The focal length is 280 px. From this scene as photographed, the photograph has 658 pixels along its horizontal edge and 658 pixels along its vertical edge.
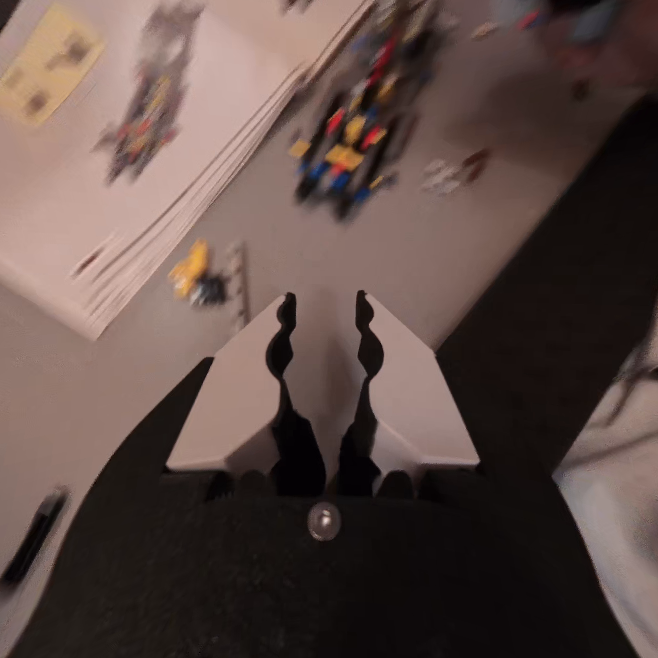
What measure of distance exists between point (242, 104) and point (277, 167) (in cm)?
5.7

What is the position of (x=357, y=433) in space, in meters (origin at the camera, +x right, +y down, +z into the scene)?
(0.019, 0.069, 0.184)

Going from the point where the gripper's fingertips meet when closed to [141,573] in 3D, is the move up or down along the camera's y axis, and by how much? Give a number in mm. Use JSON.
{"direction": "down", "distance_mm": 53}

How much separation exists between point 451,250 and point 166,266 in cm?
21.5

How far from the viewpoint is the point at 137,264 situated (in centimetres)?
20.0

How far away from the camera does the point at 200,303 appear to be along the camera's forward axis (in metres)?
0.194

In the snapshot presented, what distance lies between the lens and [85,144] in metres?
0.213

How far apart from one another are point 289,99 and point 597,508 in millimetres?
365

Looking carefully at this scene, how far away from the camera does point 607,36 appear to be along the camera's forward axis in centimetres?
18.6

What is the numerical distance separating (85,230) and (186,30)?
0.177 metres

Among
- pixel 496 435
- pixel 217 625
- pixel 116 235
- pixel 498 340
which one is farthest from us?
pixel 116 235

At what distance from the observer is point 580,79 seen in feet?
0.828

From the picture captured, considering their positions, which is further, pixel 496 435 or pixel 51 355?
pixel 51 355

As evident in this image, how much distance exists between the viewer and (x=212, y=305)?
19.7cm

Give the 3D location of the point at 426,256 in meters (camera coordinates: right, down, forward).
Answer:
(0.075, -0.056, 0.213)

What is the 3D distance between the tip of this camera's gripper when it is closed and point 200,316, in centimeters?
10.1

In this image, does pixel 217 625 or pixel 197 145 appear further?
pixel 197 145

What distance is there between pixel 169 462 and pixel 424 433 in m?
0.061

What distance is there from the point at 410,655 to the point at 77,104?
1.149 ft

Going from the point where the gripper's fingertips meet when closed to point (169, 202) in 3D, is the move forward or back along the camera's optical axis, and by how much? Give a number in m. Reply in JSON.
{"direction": "forward", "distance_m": 0.057}

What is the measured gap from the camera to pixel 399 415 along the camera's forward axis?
2.93 inches

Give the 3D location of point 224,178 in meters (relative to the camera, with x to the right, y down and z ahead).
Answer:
(-0.081, -0.117, 0.214)

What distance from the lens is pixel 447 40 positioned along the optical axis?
0.255 m

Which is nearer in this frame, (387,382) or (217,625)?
(217,625)

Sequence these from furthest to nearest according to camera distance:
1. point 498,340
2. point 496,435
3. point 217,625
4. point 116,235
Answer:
1. point 116,235
2. point 498,340
3. point 496,435
4. point 217,625

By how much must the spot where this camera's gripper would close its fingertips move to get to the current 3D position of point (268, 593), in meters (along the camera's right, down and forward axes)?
(-0.009, 0.054, -0.111)

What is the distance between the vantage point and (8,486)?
17.1 centimetres
